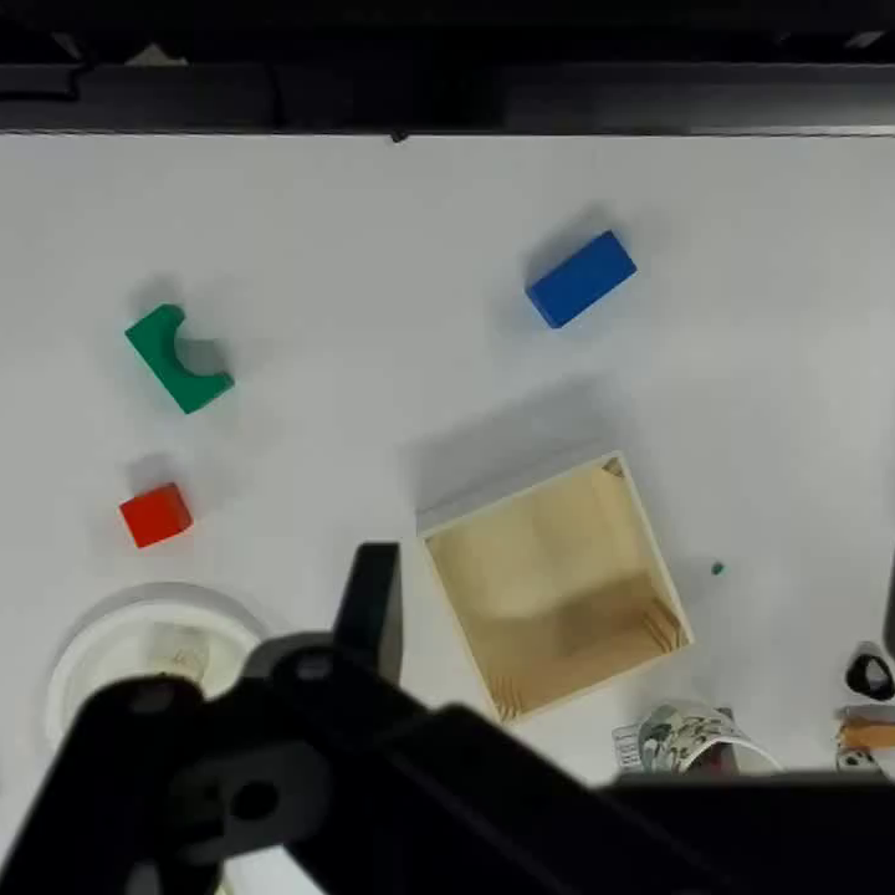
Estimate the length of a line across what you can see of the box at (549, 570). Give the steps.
True size ≈ 13.5 cm
Opposite edges: (518, 488), (594, 687)
Size in the image = √((594 − 518)² + (687 − 488)²) = 213 px
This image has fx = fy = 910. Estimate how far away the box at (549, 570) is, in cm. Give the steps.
Distance = focal length × true size / size in the image = 910 × 13.5 / 213 = 57.7 cm
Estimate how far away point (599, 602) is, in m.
0.610
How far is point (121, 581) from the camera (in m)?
0.590
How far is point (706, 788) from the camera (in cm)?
9.6
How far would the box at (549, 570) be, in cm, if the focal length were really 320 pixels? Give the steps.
Distance = focal length × true size / size in the image = 320 × 13.5 / 213 = 20.3 cm
